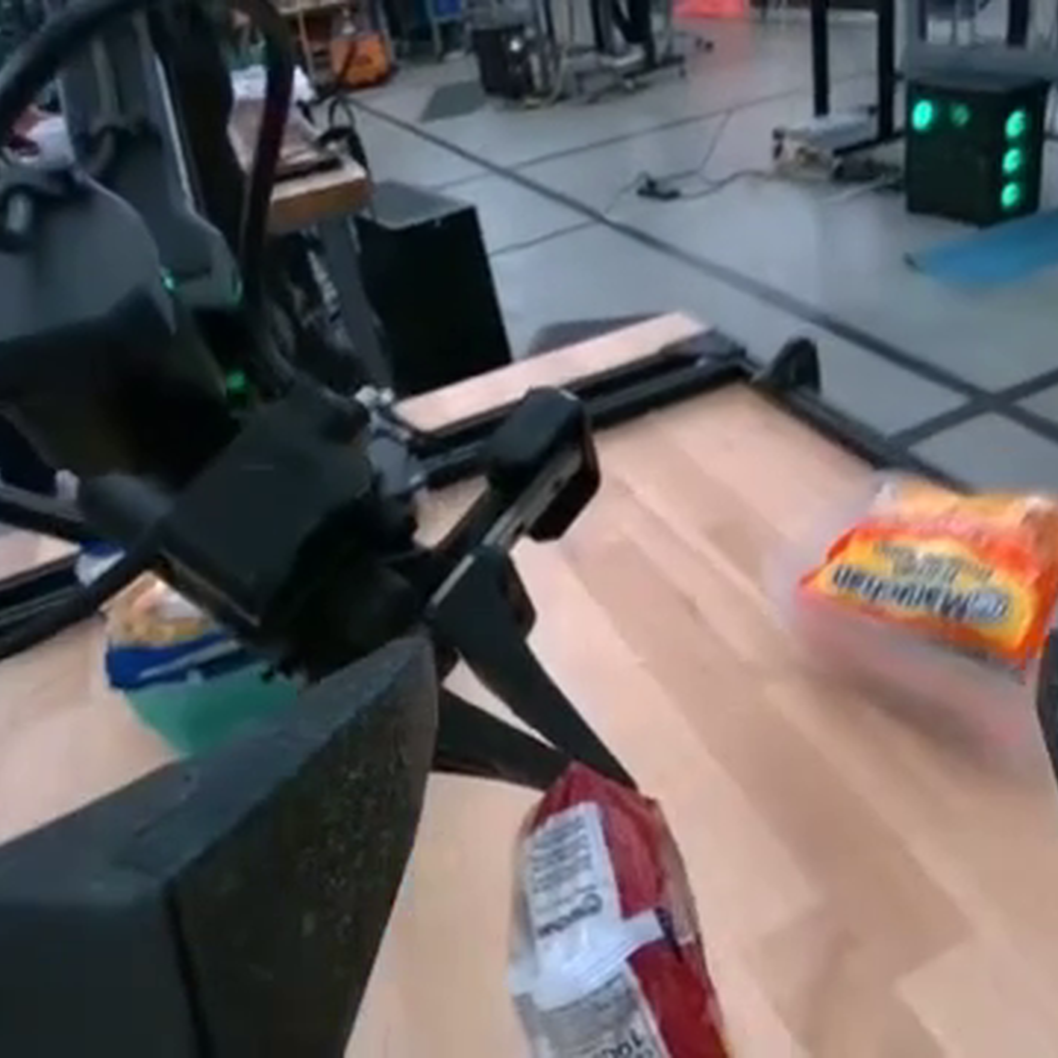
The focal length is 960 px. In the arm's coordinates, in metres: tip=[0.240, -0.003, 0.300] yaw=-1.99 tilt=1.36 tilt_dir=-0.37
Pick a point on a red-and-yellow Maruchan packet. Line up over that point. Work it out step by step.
Red-and-yellow Maruchan packet: at (953, 562)
Going straight down, the gripper lands: below the image
Error right in the image ≈ 0.106 m
Error up in the image ≈ 0.321 m
Image right, in the arm's axes = (cos(yaw), sin(yaw)) = (cos(-1.99), sin(-1.99)) = (-0.407, -0.913)
Image up, in the arm's axes = (-sin(yaw), cos(yaw)) = (0.913, -0.407)
Move = error right * image right + error up * image up = 0.106 * (-0.407, -0.913) + 0.321 * (0.913, -0.407) = (0.250, -0.227) m
Goal = tip + move = (0.240, -0.003) + (0.250, -0.227) = (0.490, -0.230) m
Length of the move = sqrt(0.250^2 + (-0.227)^2) = 0.338 m
Lined up before the move (within 0.02 m)? 0.338 >= 0.02, so no
